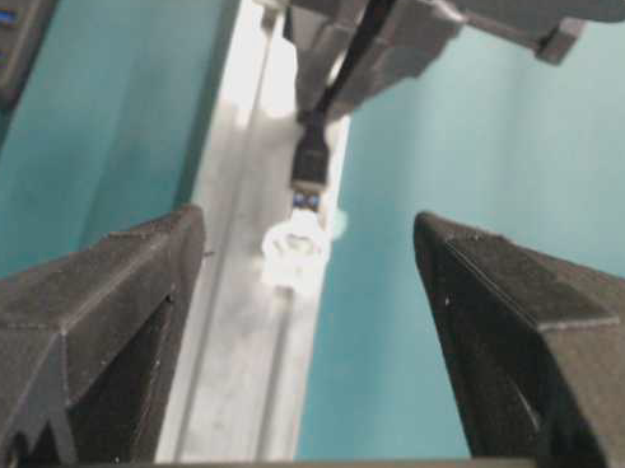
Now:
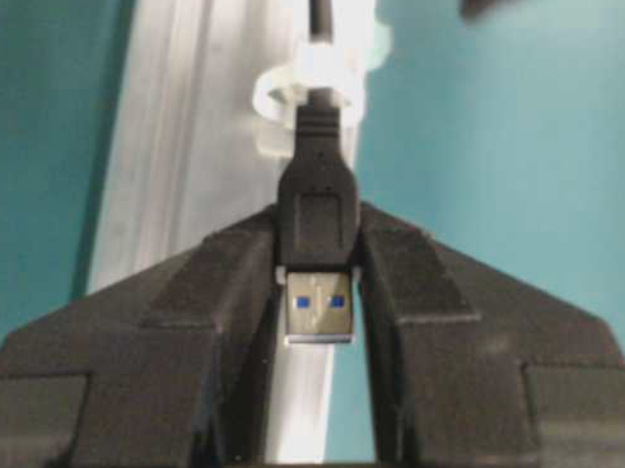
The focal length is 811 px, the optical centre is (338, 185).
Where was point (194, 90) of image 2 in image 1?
[225, 241]
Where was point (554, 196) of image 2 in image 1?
hidden
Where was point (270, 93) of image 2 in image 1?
[275, 243]
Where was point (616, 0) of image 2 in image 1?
[496, 207]
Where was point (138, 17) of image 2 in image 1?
[194, 194]
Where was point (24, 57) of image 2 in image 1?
[114, 215]
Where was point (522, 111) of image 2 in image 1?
hidden
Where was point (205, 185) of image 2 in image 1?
[228, 299]
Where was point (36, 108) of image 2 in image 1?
hidden
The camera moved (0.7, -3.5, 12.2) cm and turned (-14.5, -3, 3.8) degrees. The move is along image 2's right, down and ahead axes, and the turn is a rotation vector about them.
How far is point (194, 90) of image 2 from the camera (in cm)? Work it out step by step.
Same point in image 1: (225, 241)
Lens distortion: small
Without the rotation = (225, 241) rotated by (14.5, 3, -3.8) degrees = (264, 40)
Disparity in x = 264 - 194 = 70 px
Pixels from centre = 264 - 338 = -74 px
Depth = (focal length · move right - pixels from centre · move ahead) / disparity = (811 · 0.7 - (-74) · 12.2) / 70 = (567.7 - (-902.8)) / 70 = 1470.5 / 70 = 21.0 cm
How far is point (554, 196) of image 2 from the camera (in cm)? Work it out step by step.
Same point in image 1: hidden, so can't triangulate
Estimated depth ≈ 23.6 cm
